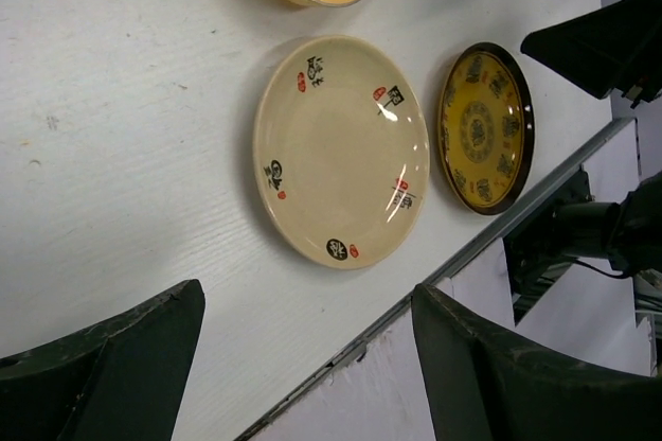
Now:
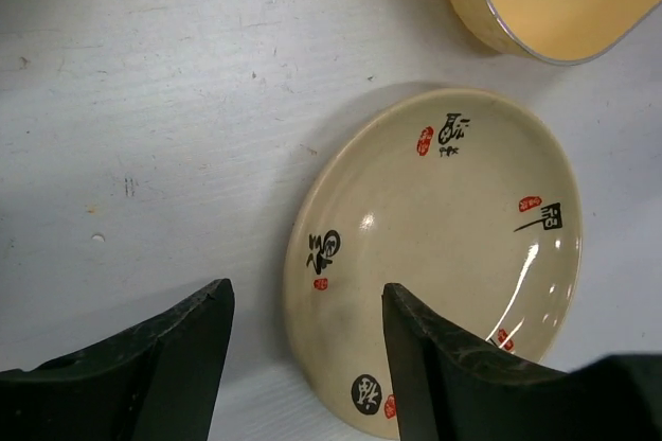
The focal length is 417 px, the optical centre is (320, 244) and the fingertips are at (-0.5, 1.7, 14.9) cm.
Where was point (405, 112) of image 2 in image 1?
[285, 70]
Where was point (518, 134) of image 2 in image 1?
[355, 56]
